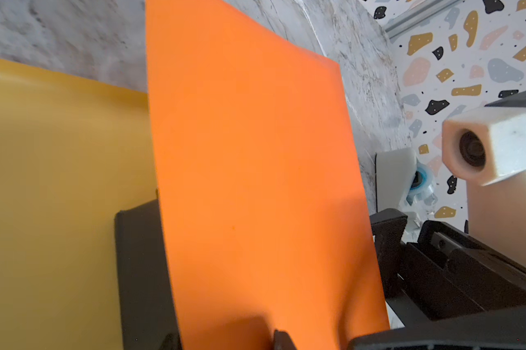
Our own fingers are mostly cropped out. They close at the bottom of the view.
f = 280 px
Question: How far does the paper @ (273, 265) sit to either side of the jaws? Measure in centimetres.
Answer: 1.5 cm to the right

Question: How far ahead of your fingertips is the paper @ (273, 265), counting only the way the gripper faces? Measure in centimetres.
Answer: 1.5 cm

